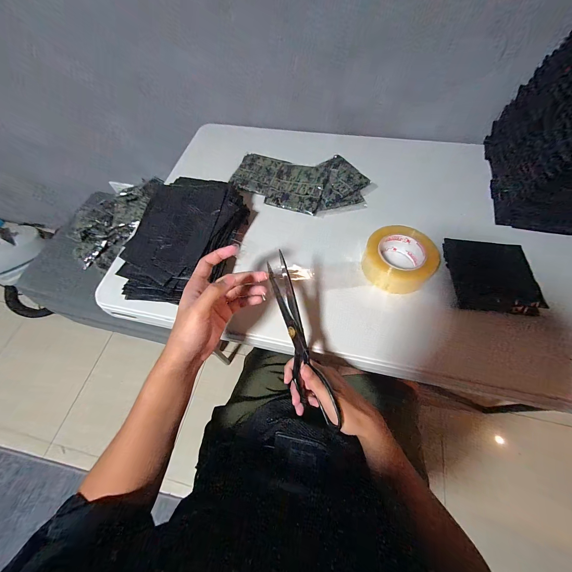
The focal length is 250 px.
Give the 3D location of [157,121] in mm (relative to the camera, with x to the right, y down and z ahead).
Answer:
(-481, -617, 941)

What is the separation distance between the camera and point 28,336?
4.276 feet

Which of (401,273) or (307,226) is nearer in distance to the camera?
(401,273)

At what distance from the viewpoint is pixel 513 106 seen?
547 millimetres

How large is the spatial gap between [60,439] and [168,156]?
1.252m

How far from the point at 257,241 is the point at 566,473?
1413 millimetres

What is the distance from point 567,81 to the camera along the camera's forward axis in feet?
1.428

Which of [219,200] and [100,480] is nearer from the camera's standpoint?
[100,480]

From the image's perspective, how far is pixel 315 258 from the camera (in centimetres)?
50.9

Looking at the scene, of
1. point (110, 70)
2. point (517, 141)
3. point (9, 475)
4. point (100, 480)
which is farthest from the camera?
point (9, 475)

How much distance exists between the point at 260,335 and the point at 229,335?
0.190ft

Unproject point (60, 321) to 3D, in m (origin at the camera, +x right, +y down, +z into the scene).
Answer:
(-1.216, 0.193, 1.356)

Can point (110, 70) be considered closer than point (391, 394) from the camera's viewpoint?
No

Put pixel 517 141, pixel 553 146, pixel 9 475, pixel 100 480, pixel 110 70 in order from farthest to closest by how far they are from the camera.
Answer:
pixel 9 475 > pixel 110 70 > pixel 517 141 > pixel 553 146 > pixel 100 480

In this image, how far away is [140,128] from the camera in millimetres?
950

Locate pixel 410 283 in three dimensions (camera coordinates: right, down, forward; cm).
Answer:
(21.7, -0.5, 43.9)

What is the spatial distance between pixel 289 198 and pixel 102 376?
122.0 centimetres

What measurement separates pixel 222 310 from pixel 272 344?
123 mm

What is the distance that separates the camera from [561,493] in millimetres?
953

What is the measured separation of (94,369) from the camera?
1146 millimetres

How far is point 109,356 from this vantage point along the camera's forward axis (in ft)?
3.894

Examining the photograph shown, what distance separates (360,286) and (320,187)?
0.253m

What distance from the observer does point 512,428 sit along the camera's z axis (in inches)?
44.93
